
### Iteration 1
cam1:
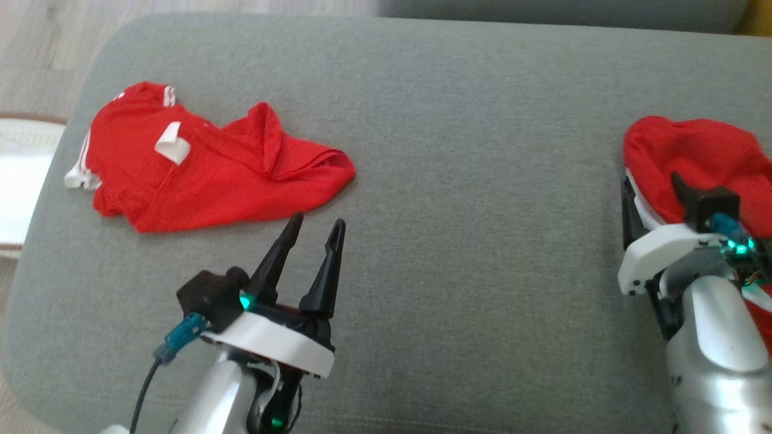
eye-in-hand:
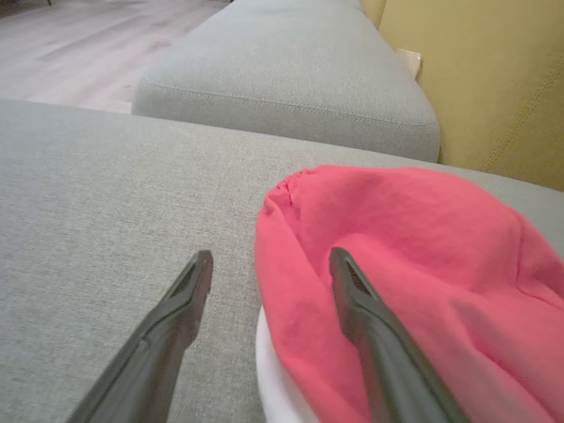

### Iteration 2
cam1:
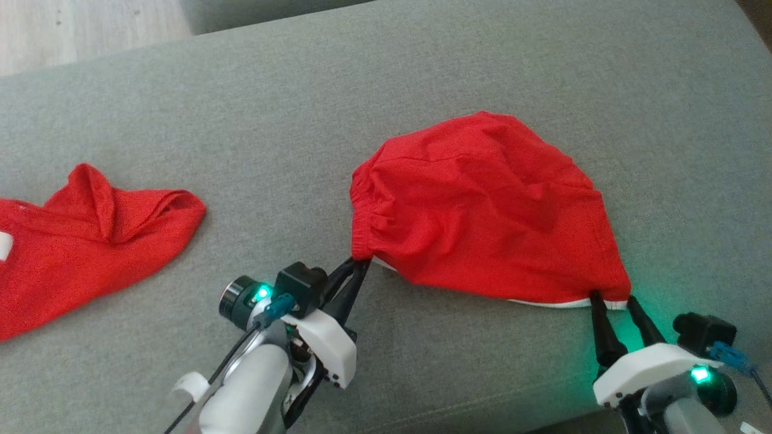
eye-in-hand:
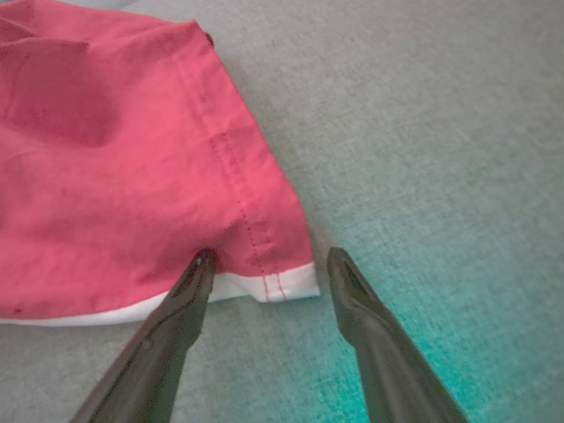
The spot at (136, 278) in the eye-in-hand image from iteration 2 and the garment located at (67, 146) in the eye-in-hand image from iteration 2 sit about 7.2 cm from each other.

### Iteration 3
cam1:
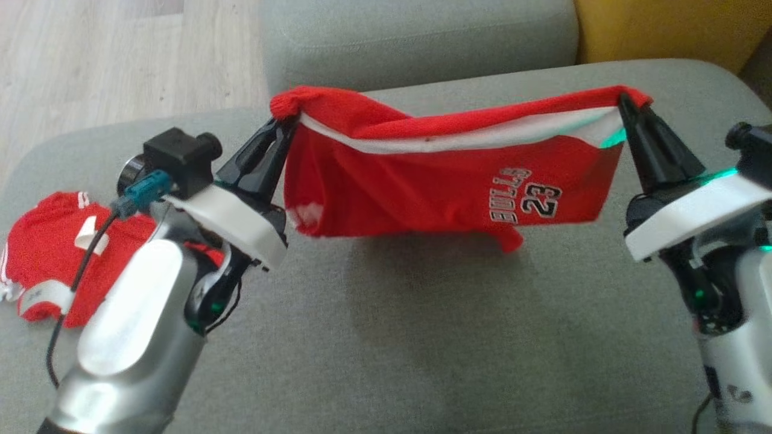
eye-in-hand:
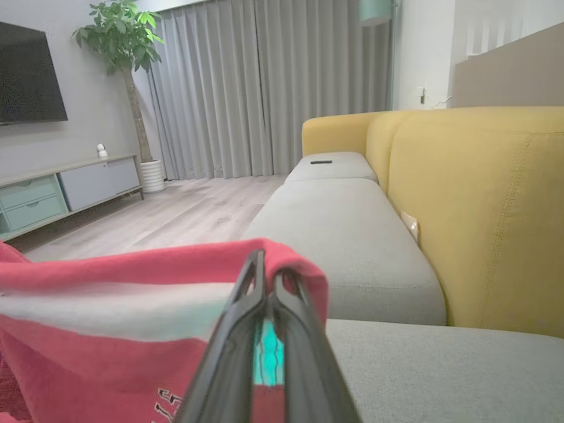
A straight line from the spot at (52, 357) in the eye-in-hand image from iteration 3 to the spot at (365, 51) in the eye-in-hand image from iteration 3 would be 392.9 cm long.
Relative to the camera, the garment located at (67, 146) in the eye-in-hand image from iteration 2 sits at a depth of 12.6 cm.
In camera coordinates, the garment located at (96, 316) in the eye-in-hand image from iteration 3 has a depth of 12.3 cm.
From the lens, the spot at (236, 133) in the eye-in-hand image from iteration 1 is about 31.8 cm away.
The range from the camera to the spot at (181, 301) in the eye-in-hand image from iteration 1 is 7.9 cm.
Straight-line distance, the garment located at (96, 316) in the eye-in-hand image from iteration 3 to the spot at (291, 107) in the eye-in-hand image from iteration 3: 384.3 cm.
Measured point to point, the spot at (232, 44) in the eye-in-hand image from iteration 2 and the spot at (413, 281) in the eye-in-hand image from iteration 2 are 16.5 cm apart.
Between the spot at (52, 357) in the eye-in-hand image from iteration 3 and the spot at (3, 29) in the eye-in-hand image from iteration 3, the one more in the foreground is the spot at (52, 357) in the eye-in-hand image from iteration 3.
